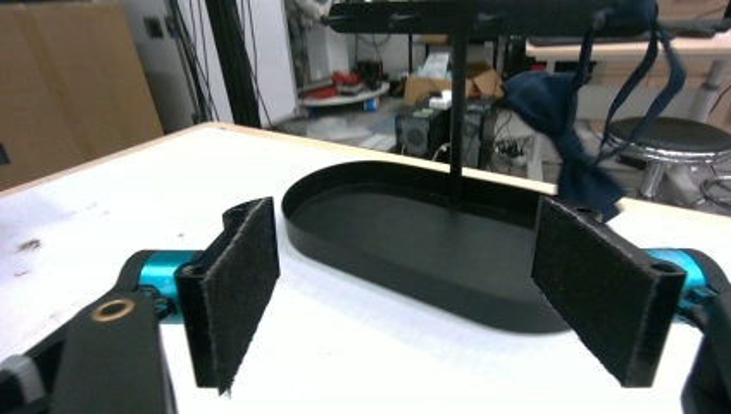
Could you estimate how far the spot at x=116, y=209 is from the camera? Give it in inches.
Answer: about 17.3 in
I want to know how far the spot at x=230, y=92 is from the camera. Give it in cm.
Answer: about 143.9 cm
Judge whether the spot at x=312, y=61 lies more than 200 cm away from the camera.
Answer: yes
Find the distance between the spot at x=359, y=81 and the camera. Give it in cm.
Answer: about 293.9 cm
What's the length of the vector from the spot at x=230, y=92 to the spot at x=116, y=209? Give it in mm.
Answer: about 1115 mm
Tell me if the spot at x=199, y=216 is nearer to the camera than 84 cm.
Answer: yes
